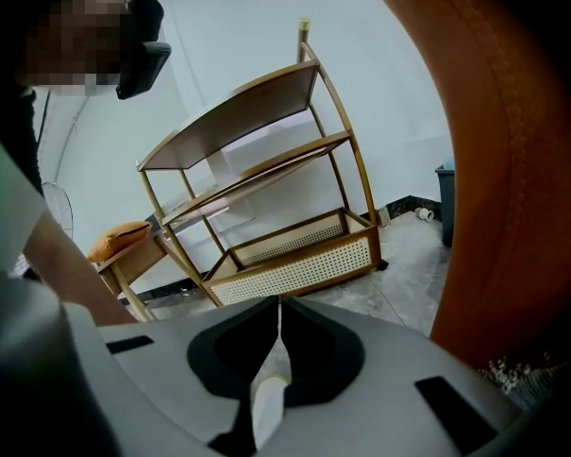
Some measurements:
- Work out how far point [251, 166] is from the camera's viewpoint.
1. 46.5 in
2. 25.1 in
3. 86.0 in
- 2.
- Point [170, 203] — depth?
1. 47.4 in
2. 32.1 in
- 2.
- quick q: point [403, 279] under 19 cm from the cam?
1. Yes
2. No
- 2.
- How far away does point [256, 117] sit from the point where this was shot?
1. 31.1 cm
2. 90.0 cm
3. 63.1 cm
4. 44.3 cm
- 4.
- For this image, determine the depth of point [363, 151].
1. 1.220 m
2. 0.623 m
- 2.
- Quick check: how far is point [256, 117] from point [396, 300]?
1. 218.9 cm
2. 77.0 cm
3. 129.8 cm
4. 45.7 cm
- 2.
